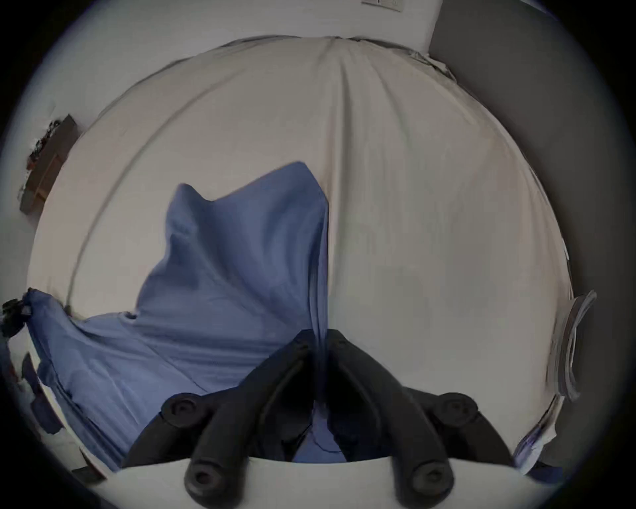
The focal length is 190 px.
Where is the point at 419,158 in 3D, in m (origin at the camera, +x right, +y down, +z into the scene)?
(0.111, -0.105, 0.169)

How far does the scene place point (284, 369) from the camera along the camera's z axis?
7.0 cm

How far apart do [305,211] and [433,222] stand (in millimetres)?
111

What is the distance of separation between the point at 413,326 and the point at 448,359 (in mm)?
46

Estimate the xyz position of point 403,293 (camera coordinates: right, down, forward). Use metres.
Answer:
(0.063, 0.028, 0.127)

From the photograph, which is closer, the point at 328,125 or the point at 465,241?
the point at 465,241

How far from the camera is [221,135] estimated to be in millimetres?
173

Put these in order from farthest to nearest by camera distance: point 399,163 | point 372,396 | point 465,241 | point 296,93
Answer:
point 296,93 > point 399,163 > point 465,241 > point 372,396

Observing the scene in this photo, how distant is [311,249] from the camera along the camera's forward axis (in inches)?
5.19

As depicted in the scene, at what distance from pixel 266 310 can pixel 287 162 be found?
13.0cm

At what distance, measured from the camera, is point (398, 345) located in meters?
0.116

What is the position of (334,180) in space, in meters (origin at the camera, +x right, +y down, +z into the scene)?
(0.014, -0.064, 0.154)

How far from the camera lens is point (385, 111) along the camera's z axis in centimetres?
19.6

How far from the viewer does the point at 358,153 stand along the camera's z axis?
6.50 inches

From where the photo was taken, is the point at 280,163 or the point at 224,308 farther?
the point at 280,163

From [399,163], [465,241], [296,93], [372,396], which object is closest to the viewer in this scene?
[372,396]

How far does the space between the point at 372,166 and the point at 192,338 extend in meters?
0.223

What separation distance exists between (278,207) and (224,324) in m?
0.099

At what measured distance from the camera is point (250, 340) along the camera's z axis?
0.408 feet

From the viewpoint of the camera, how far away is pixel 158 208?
14.3 cm

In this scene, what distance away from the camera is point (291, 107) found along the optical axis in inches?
7.46

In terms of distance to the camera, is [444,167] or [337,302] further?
[444,167]

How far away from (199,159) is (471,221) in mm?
294
